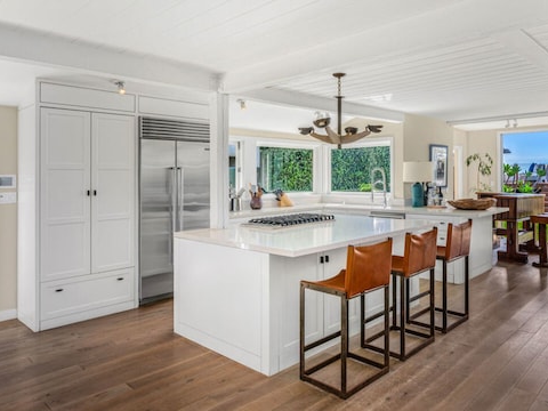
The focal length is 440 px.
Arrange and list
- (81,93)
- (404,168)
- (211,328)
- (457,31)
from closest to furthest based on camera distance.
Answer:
(457,31), (211,328), (81,93), (404,168)

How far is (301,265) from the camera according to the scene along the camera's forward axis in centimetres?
305

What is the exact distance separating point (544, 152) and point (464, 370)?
8605 mm

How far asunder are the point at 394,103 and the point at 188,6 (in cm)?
360

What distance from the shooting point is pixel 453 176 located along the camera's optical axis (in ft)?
26.9

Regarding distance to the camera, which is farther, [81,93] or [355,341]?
[81,93]

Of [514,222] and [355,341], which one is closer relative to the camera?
[355,341]

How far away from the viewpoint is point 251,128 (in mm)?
6318

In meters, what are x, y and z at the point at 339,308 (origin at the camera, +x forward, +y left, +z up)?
(3.38, -0.52, -0.81)

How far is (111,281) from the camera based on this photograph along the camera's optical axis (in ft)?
14.1

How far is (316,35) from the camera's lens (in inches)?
111

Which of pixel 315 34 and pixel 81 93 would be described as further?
pixel 81 93

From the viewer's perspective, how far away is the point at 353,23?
259 centimetres

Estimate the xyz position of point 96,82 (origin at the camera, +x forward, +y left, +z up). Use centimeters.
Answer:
(400, 156, 109)

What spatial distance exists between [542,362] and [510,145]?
6901mm

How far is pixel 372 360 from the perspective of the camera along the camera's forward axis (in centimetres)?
301

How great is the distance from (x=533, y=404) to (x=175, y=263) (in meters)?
2.72

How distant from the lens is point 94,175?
163 inches

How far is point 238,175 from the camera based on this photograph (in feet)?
20.8

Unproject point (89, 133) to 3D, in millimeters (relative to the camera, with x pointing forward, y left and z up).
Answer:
(4100, 1660, 657)

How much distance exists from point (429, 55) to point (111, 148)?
9.73 feet

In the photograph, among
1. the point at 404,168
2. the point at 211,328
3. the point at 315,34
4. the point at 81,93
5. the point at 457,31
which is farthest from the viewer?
the point at 404,168

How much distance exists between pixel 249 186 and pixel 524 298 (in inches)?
148
